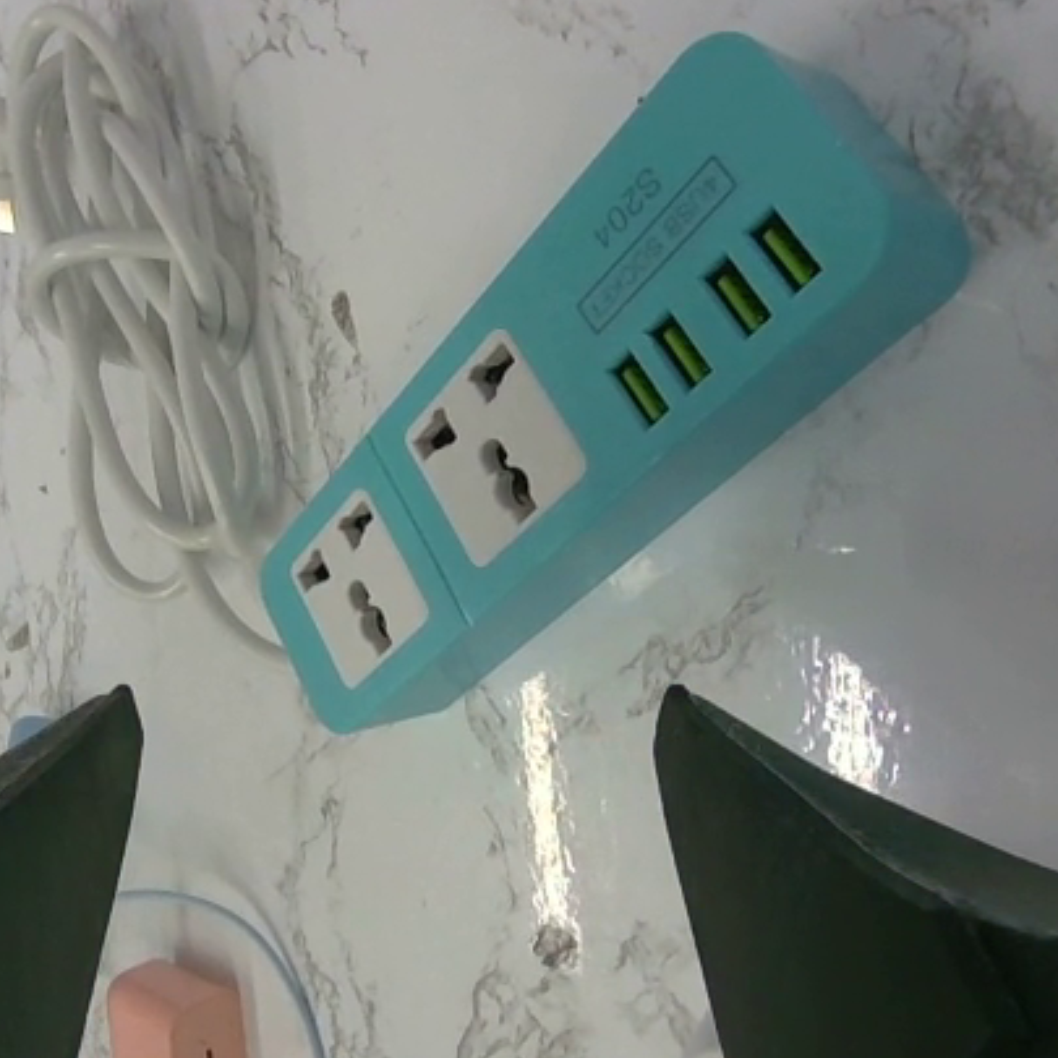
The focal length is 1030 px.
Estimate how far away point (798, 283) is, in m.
0.151
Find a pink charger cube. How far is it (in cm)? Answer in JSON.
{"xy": [184, 1046], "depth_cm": 31.9}
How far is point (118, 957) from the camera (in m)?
0.392
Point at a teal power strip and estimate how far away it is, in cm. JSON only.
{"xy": [623, 380], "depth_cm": 17.3}
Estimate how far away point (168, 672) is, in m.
0.344
